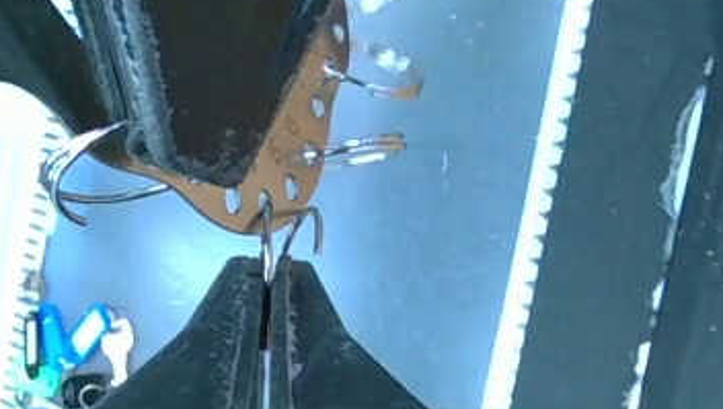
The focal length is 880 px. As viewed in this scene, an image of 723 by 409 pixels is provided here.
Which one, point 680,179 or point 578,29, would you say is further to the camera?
point 578,29

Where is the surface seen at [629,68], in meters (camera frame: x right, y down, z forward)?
(0.117, -0.060, 0.403)

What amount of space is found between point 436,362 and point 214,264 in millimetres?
154

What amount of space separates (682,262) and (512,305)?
3.11 inches

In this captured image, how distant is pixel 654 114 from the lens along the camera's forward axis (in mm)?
397

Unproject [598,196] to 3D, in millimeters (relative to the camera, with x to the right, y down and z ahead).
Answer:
(105, -4, 408)

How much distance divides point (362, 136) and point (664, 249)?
6.45 inches

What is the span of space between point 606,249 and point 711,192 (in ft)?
0.163

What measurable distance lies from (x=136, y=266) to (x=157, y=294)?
0.085ft

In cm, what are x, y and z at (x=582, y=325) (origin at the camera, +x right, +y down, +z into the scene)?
(9.8, 5.4, 41.0)

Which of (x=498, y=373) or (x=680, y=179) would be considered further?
(x=498, y=373)

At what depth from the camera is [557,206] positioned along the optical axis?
0.418m

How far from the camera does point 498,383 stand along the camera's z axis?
43.1 centimetres

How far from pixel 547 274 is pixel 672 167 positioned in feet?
0.239

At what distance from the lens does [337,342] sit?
4.17 inches

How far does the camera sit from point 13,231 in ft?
2.078

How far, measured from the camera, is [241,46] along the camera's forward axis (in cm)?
9.0

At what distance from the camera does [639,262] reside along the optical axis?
1.305 ft

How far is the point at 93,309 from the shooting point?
1.888 ft

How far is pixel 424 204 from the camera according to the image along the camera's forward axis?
0.456 metres
